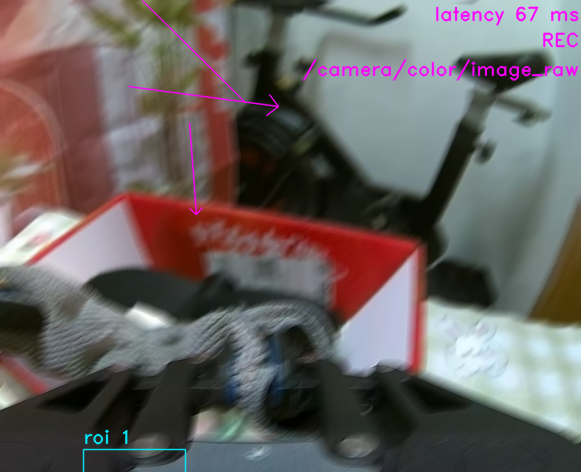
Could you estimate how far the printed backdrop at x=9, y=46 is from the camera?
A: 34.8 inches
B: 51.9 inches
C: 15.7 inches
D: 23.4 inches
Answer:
C
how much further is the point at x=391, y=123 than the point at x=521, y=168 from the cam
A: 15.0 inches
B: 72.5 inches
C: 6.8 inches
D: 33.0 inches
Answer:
C
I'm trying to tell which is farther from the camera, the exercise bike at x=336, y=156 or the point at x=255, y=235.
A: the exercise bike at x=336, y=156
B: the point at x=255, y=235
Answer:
A
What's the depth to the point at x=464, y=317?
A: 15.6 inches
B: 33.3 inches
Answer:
A
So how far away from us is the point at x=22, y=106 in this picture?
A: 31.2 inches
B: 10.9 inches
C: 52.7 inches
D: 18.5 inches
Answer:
D
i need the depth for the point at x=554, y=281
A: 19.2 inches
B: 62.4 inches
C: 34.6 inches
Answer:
A
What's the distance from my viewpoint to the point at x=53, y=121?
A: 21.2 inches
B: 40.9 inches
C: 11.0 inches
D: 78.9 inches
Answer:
A
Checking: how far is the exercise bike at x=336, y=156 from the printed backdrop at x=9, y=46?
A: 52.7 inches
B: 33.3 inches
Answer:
B
